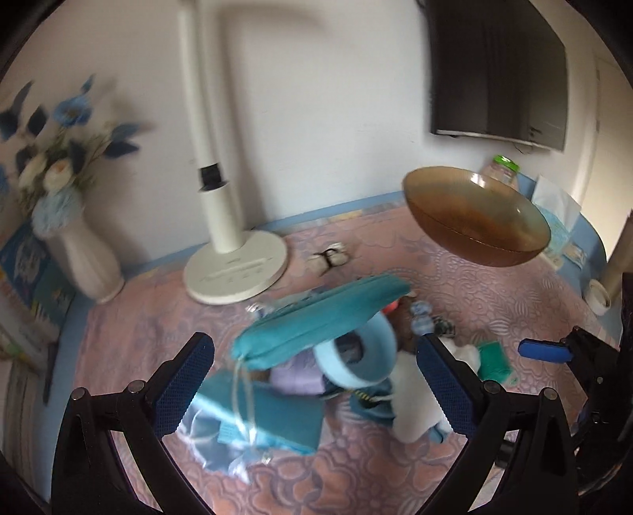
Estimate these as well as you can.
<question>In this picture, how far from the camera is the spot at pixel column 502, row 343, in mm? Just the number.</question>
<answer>207</answer>
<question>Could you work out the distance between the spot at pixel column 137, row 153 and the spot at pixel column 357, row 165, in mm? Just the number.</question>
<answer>397</answer>
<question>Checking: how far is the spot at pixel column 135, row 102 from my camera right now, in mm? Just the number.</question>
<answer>226</answer>
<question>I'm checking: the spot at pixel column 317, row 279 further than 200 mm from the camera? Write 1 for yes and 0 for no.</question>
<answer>1</answer>
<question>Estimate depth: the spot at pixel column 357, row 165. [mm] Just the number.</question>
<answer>438</answer>
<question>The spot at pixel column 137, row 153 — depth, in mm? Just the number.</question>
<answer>279</answer>
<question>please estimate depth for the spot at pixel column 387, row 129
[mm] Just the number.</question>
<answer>406</answer>
